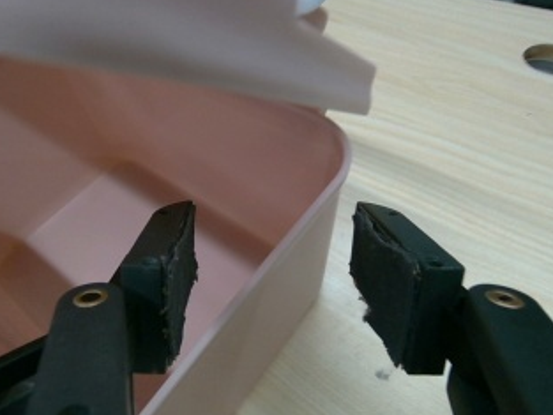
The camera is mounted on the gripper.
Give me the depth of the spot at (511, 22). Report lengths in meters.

0.421

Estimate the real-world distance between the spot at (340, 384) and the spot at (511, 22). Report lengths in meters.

0.412

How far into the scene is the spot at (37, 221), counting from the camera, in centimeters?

28.3

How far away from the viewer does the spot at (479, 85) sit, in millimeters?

365

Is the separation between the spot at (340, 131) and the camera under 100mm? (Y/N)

N

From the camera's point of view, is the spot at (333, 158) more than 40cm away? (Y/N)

N

